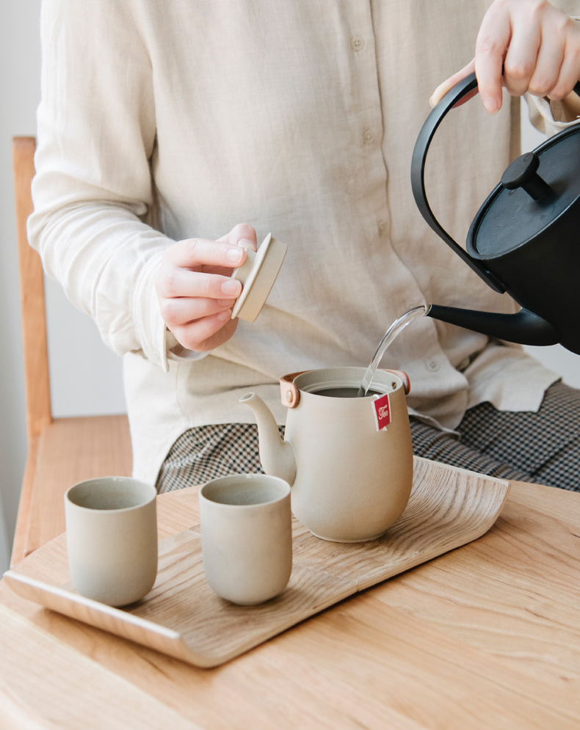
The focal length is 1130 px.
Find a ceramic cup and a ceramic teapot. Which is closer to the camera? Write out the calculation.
Ceramic cup: pixel (111, 538), depth ≈ 78.2 cm
Ceramic teapot: pixel (341, 450), depth ≈ 87.4 cm
Comparison: 78.2 < 87.4
Answer: ceramic cup
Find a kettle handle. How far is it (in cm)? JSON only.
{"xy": [420, 174], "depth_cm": 89.5}
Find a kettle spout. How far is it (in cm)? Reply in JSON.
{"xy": [500, 325], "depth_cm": 92.2}
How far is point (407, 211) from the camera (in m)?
1.207
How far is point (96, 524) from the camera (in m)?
0.779
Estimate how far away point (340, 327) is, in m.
1.195
